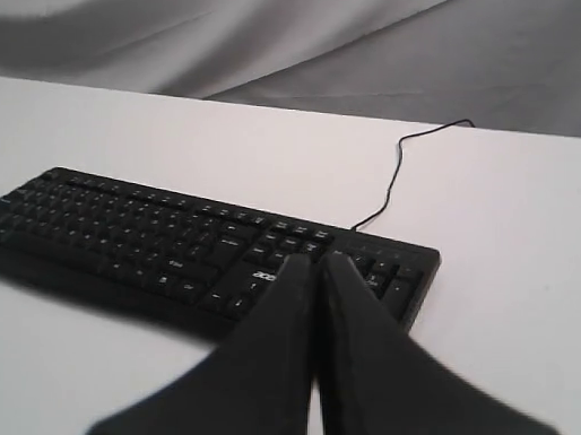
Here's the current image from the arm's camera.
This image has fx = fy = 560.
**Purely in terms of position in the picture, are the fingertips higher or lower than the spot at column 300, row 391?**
The fingertips are higher in the picture.

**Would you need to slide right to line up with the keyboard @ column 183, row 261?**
No.

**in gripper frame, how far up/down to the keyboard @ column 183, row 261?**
Move the gripper 151 millimetres down.

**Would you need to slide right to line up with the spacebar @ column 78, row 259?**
No.

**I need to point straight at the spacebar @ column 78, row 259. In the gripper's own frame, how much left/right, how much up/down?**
It's 186 millimetres left and 154 millimetres down in the gripper's frame.

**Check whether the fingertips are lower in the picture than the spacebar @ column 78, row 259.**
Yes.

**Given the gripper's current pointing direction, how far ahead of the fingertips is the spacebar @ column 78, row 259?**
Something like 301 millimetres.

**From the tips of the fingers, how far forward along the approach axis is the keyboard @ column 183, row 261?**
About 291 millimetres along the axis.

